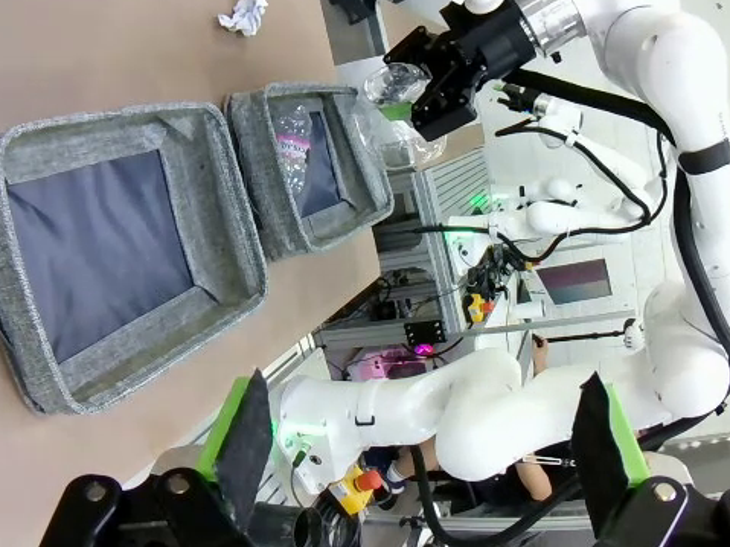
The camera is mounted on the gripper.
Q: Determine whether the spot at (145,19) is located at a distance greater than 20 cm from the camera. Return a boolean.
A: True
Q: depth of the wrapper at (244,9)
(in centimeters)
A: 68.7
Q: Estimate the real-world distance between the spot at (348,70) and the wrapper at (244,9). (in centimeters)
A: 93.9
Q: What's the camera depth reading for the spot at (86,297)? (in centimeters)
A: 46.4
